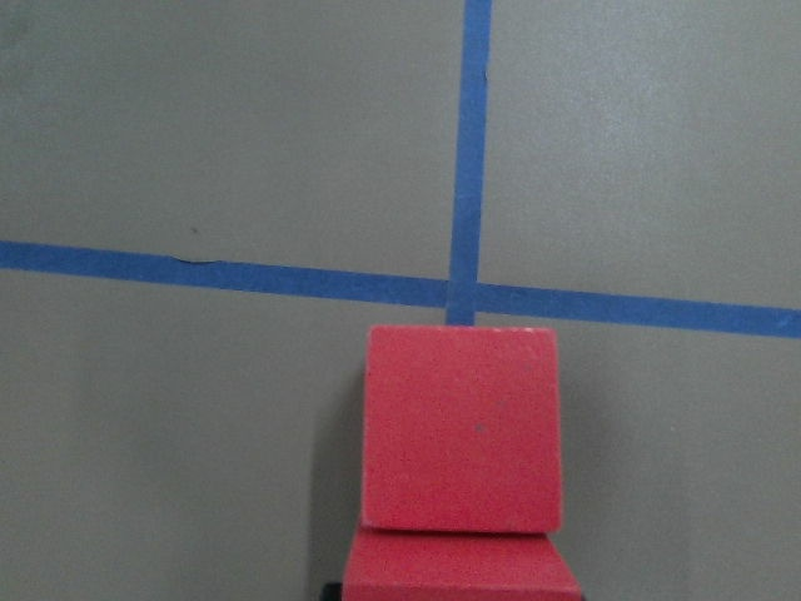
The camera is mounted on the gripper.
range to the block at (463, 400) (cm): 15
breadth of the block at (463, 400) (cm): 5
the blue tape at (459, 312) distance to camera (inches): 8
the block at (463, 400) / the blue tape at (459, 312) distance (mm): 55
